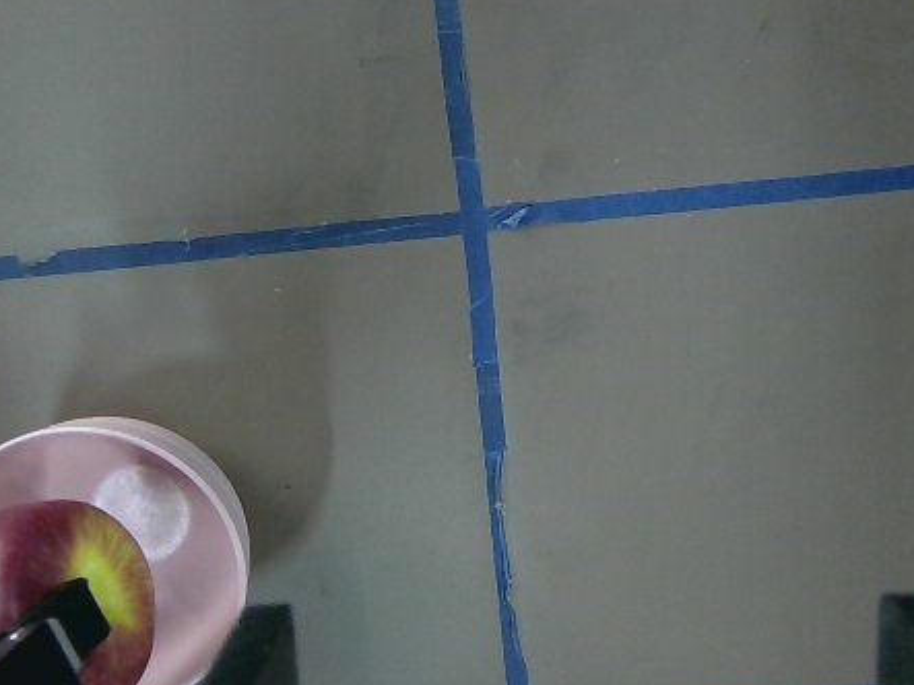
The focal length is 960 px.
- In this wrist-cam shot, is the bowl seen at column 131, row 469 right of the fingers?
= No
- How far forward of the tool tip is the bowl seen at column 131, row 469, along the tool axis? (in centimeters)
= 24.7
